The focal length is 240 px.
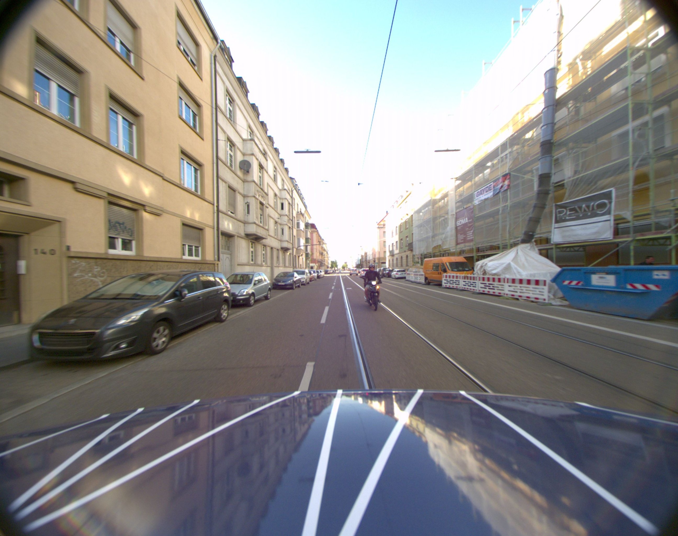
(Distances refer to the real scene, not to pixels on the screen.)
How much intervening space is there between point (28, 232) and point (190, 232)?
6461 millimetres

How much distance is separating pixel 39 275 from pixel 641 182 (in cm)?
2078

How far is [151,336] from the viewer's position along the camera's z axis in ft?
14.6

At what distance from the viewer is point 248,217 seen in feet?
61.4

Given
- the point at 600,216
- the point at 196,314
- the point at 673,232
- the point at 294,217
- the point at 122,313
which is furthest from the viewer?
the point at 294,217

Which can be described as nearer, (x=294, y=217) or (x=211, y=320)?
(x=211, y=320)

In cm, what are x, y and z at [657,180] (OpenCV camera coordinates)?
(1244, -353, 935)

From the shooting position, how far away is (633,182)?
1008 cm

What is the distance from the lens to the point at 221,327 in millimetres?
7364

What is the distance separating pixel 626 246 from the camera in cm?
1051

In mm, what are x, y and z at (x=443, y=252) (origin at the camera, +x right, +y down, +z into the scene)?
(10716, -1830, 24750)

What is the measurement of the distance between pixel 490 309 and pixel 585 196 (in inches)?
341

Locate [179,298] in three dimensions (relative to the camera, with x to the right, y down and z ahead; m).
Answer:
(-3.54, 0.61, 5.25)

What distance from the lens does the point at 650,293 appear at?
6.49 meters

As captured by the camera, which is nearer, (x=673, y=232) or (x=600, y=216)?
(x=673, y=232)

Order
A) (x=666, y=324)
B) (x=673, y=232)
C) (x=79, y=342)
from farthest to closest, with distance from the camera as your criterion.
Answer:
(x=673, y=232) → (x=666, y=324) → (x=79, y=342)

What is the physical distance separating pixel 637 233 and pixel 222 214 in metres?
20.8

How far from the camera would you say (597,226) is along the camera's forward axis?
32.2 feet

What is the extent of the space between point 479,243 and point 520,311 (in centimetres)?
1078

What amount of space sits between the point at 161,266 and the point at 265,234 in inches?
473

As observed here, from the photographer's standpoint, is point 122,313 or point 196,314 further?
point 196,314

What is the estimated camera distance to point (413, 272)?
2687cm

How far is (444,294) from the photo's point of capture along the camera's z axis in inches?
550
